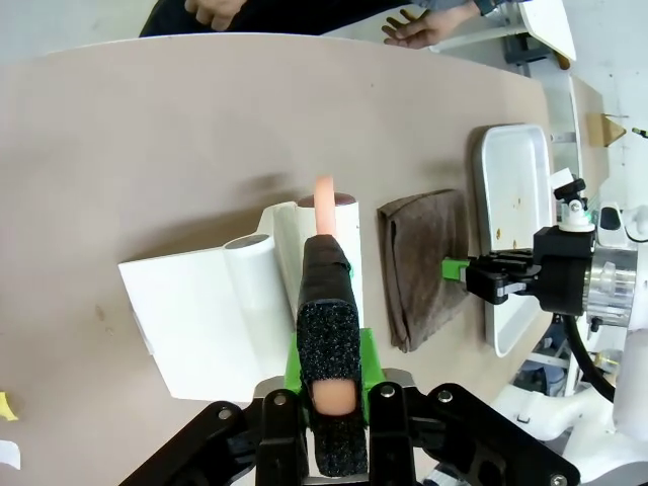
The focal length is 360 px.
Q: Is it the case that the point at [449, 116] is closer to the camera than the stand seen at [203, 313]? Yes or no?
A: No.
Q: Is it the case that the point at [490, 241] is closer to the camera than the point at [55, 238]? Yes or no?
A: No.
Q: Is it the case that the point at [223, 118] is closer to the camera than the point at [447, 218]? Yes or no?
A: Yes.
Q: Is it the case that the point at [171, 176] is closer to the camera than the point at [428, 353]? Yes or no?
A: Yes.
Q: Straight-line distance, the point at [447, 218] to the point at [428, 353]? [cm]
A: ~17.1 centimetres.
Q: From the point at [490, 241], how far is the stand seen at [203, 313]? [cm]
A: ~41.7 centimetres.
